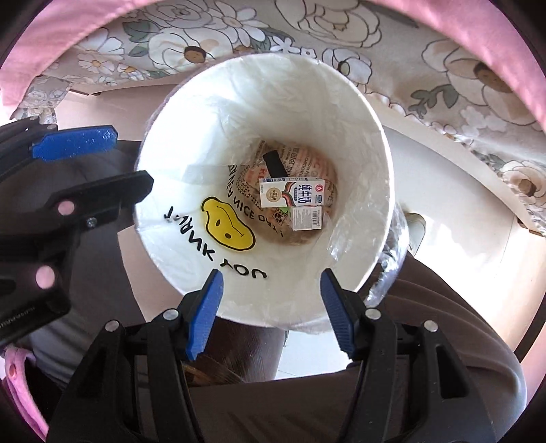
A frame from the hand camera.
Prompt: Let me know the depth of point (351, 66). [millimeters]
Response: Maybe 122 millimeters.

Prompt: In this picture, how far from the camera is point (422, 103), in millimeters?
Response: It's roughly 109 millimeters from the lens.

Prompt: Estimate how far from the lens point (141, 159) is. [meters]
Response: Somewhere near 0.18 meters.

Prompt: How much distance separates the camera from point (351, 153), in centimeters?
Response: The camera is 22 centimeters from point (351, 153).

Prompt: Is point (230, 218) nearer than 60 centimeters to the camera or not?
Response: Yes

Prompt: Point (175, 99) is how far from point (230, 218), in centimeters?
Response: It's about 22 centimeters.

